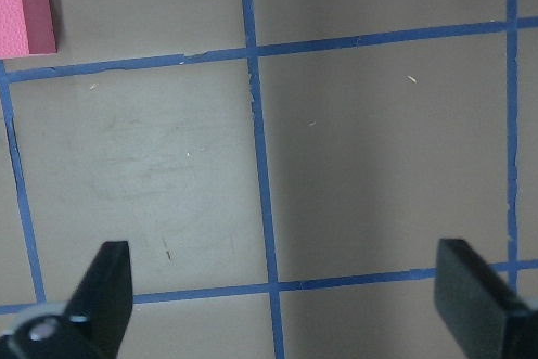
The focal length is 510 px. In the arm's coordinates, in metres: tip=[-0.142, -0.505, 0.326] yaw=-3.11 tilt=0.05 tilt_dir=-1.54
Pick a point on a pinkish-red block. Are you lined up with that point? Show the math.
Pinkish-red block: pixel (2, 18)
Going straight down, the gripper lands at: (266, 112)
Gap right in the picture ≈ -0.214 m
Gap up in the picture ≈ 0.088 m
Picture right, in the arm's axes = (cos(yaw), sin(yaw)) = (cos(-3.11), sin(-3.11)) = (-1.000, -0.032)
Picture up, in the arm's axes = (-sin(yaw), cos(yaw)) = (0.032, -1.000)
Move = gap right × picture right + gap up × picture up = -0.214 × (-1.000, -0.032) + 0.088 × (0.032, -1.000) = (0.217, -0.081) m
Goal = tip + move = (-0.142, -0.505) + (0.217, -0.081) = (0.075, -0.586) m
Distance to move = √(0.217² + (-0.081)²) = 0.232 m
Lined up (within 0.02 m)? 0.232 ≥ 0.02, so no
